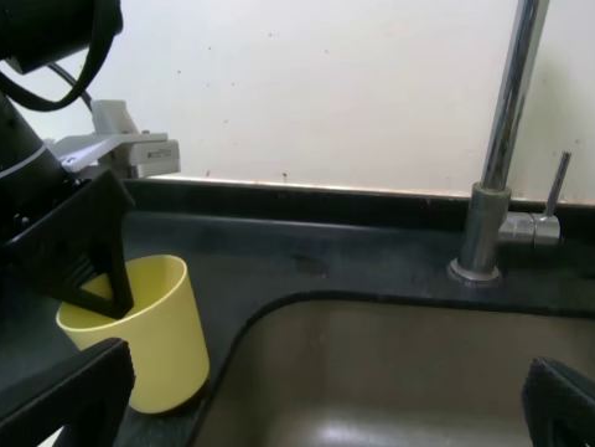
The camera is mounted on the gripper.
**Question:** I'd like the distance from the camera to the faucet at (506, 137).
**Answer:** From where the picture was taken, the faucet at (506, 137) is about 364 millimetres away.

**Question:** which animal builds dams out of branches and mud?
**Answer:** Beavers build dams out of branches and mud.

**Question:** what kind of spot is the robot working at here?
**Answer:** It's at a dark countertop with a sink set into it.

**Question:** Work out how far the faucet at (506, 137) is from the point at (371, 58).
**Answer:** The Euclidean distance from the faucet at (506, 137) to the point at (371, 58) measures 177 millimetres.

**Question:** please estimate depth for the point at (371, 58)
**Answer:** The range from the camera to the point at (371, 58) is 453 millimetres.

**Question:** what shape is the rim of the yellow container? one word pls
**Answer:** Round

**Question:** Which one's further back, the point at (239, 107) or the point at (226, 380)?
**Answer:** Of the point at (239, 107) and the point at (226, 380), the one with the larger depth is the point at (239, 107).

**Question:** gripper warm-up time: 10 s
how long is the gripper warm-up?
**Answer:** The gripper warm-up is 10 s.

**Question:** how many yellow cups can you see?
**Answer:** There is one yellow cup.

